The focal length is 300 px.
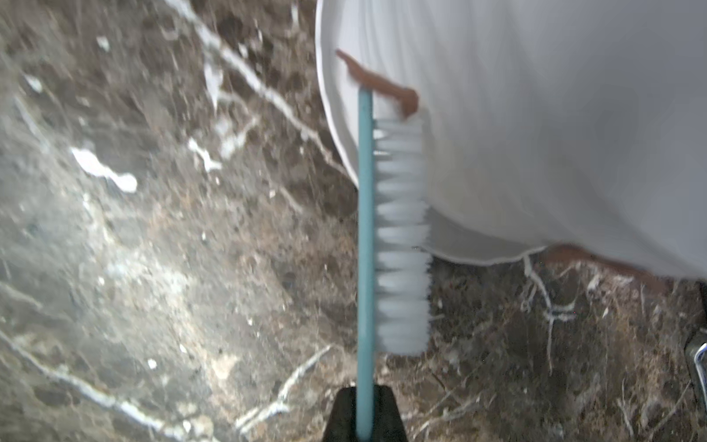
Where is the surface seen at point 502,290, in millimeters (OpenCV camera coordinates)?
(110, 48, 215)

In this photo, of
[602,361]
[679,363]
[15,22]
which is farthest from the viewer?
[679,363]

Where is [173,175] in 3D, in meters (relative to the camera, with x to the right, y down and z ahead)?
(-0.093, -0.022, 0.157)

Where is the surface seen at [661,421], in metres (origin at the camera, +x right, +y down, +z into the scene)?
(0.300, 0.182, 0.276)

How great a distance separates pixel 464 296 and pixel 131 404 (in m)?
0.21

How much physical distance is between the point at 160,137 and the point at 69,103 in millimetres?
39

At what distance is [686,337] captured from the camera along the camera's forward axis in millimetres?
273

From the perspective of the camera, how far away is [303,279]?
17.8 centimetres

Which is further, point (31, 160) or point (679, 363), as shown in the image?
point (679, 363)

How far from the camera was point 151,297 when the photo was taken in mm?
159

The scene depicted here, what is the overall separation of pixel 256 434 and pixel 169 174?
0.491 feet

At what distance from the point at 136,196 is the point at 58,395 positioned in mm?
102

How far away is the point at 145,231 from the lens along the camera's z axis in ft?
0.51

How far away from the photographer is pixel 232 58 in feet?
0.52

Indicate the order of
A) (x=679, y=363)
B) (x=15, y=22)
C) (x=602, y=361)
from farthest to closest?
(x=679, y=363) → (x=602, y=361) → (x=15, y=22)

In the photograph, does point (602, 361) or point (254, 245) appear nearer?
point (254, 245)

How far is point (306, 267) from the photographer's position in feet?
0.58

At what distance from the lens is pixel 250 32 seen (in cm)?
16.0

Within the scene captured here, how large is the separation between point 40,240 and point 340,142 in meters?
0.15

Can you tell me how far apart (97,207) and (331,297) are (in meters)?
0.13

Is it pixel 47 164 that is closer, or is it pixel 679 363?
pixel 47 164

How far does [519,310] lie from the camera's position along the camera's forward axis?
22.0 cm

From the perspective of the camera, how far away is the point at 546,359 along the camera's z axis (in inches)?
9.10
